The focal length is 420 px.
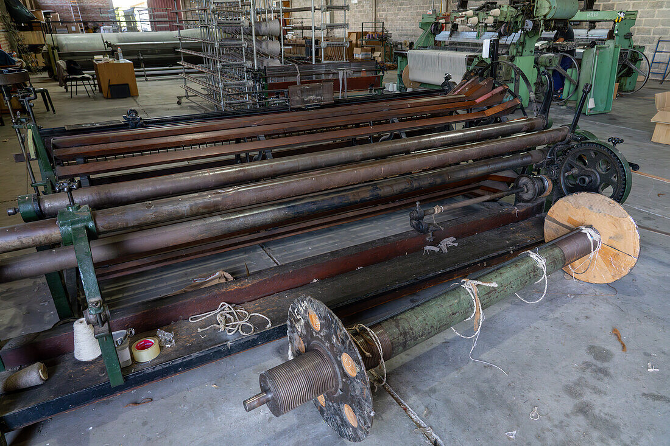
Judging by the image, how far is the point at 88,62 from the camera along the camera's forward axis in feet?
39.3

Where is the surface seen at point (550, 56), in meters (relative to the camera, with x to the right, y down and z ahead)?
(2.96, -2.28, 5.78)

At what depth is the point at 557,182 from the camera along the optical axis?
2926 millimetres

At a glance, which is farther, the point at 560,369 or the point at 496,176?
the point at 496,176

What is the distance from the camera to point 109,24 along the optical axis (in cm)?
1998

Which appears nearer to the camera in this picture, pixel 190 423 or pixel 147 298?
pixel 190 423

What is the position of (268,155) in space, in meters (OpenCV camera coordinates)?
(-0.42, -0.43, 2.67)

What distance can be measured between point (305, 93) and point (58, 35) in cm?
1250

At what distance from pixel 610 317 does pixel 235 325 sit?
196cm

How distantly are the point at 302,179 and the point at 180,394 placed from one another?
1096mm

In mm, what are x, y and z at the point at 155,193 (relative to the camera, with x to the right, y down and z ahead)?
(-819, -136, 1922)

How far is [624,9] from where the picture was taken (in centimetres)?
945

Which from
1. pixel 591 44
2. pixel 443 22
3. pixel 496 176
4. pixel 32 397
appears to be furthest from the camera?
pixel 443 22

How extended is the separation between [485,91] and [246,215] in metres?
2.57

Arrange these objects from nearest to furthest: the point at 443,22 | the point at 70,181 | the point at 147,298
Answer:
1. the point at 70,181
2. the point at 147,298
3. the point at 443,22

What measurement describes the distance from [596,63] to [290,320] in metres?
6.95

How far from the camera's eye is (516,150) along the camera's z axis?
9.08ft

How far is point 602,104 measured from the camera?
681 cm

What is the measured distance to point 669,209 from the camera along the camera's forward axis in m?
3.52

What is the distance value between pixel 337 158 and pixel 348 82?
16.1ft

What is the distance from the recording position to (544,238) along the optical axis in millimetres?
2600

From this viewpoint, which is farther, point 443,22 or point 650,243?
point 443,22

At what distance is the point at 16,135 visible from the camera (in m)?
6.12
